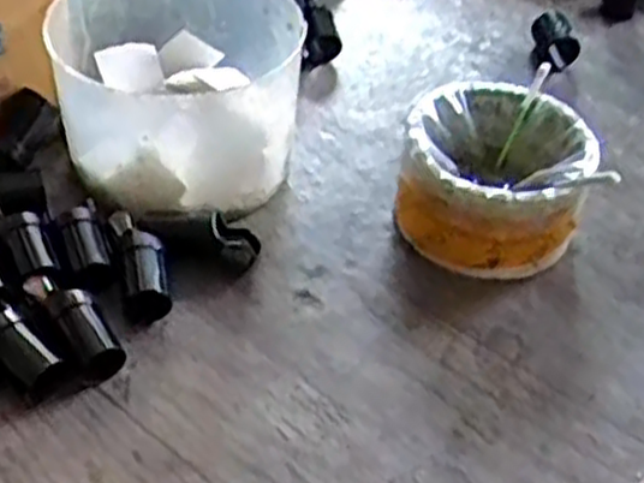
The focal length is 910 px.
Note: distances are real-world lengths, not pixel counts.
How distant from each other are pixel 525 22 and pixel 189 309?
294 mm

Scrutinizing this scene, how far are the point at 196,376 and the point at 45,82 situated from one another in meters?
0.159

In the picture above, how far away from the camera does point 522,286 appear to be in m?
0.412

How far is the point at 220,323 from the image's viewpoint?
1.279 ft

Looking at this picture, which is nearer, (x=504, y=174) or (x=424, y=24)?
(x=504, y=174)

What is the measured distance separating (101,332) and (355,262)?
0.121 metres

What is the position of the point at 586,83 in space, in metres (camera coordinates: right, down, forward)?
(0.153, -0.091, 0.527)

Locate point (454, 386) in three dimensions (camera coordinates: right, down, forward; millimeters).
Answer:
(55, 60, 376)

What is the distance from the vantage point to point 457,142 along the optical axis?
43.1cm

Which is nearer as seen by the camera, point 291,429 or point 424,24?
point 291,429

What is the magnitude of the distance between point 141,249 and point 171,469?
0.099 meters

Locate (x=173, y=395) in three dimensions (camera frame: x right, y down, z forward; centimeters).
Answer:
(-5.9, 6.2, 36.3)

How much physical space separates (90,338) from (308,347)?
8.9cm

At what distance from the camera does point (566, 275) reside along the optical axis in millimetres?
421

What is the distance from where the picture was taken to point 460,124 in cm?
43.1

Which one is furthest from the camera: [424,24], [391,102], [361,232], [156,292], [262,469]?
[424,24]

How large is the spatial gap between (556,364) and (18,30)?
0.278m

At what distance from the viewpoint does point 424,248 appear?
1.375 ft

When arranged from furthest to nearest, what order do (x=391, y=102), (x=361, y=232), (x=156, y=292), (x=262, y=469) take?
1. (x=391, y=102)
2. (x=361, y=232)
3. (x=156, y=292)
4. (x=262, y=469)

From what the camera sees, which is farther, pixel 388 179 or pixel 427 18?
pixel 427 18

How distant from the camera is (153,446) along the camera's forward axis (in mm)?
347

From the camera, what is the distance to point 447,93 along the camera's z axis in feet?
1.419

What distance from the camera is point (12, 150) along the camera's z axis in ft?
1.376
